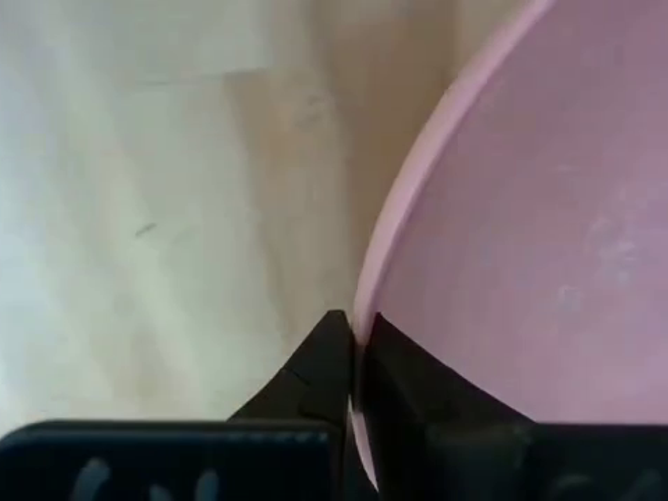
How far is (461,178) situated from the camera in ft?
0.333

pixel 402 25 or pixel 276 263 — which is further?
pixel 276 263

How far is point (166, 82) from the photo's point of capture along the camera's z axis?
0.469ft

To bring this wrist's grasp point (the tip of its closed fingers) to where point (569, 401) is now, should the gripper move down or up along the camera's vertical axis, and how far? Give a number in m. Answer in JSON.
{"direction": "down", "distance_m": 0.032}

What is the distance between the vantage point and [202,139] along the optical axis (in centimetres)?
15.3

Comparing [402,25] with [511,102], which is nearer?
[511,102]

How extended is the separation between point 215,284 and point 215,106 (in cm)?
7.3

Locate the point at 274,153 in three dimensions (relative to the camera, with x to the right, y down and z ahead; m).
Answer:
(-0.021, -0.034, 0.156)

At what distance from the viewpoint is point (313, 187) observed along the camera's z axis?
16.3 cm

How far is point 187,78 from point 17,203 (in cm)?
8.0

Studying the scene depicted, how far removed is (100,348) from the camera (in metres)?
0.198

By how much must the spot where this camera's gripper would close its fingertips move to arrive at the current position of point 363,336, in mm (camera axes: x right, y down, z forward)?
(0, -3, -20)

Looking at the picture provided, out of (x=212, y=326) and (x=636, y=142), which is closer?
(x=636, y=142)

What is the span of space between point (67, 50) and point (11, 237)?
2.98 inches

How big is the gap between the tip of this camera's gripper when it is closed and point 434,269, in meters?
0.024

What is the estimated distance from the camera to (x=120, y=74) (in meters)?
0.141

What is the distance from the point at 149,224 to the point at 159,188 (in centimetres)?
1.6

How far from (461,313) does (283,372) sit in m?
0.066

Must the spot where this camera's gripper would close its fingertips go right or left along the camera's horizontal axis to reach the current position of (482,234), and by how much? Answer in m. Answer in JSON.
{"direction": "right", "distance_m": 0.031}

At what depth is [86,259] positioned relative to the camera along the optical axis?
174 millimetres

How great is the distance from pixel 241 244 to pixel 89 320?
0.078 meters

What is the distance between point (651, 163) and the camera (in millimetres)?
121

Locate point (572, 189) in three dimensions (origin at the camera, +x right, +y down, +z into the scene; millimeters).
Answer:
(61, -15, 117)

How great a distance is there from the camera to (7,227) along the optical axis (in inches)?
6.42

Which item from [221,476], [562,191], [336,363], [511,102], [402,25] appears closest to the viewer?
[221,476]

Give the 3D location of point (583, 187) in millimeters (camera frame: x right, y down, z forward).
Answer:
(64, -16, 118)

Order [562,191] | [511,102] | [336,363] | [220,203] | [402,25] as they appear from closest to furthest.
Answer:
1. [336,363]
2. [511,102]
3. [562,191]
4. [402,25]
5. [220,203]
